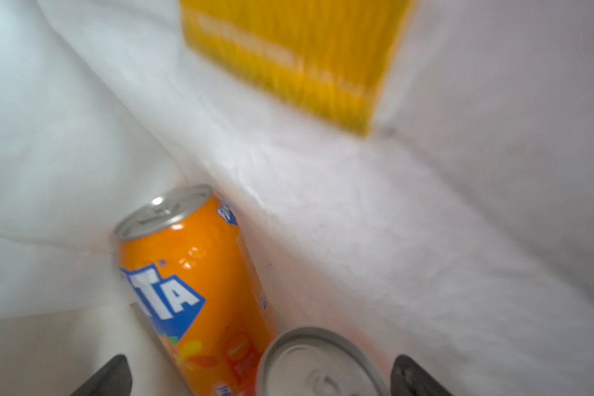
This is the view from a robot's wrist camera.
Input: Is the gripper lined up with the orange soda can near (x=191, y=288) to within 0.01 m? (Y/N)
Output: N
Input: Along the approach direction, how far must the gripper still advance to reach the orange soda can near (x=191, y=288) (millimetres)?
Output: 38 mm
